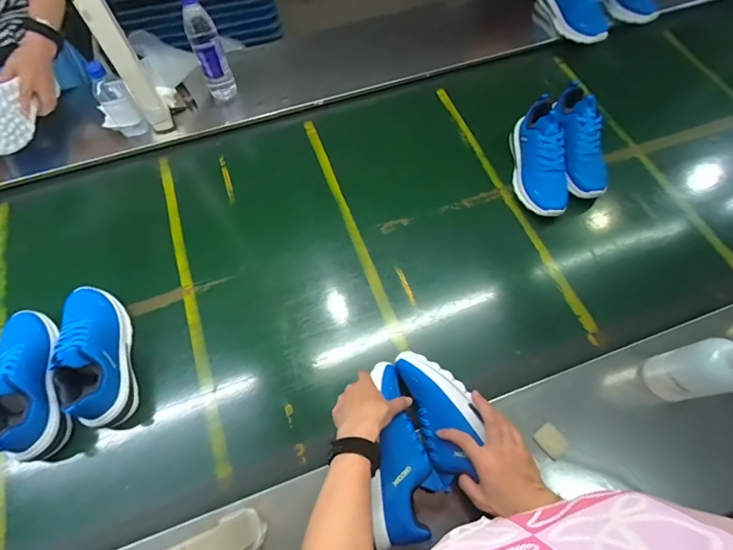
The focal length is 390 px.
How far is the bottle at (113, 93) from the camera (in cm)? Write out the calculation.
Edge pixels: (90, 61), (132, 137)
Real span across the view ≈ 18.8 cm
Span in the image = √((132 − 90)² + (137 − 61)²) = 87 px
Distance from the camera = focal length × real span / span in the image = 390 × 18.8 / 87 = 84.3 cm
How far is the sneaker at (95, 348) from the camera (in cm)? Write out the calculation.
Edge pixels: (87, 285), (101, 428)
Real span across the view ≈ 24.5 cm
Span in the image = √((101 − 87)² + (428 − 285)²) = 144 px
Distance from the camera = focal length × real span / span in the image = 390 × 24.5 / 144 = 66.4 cm
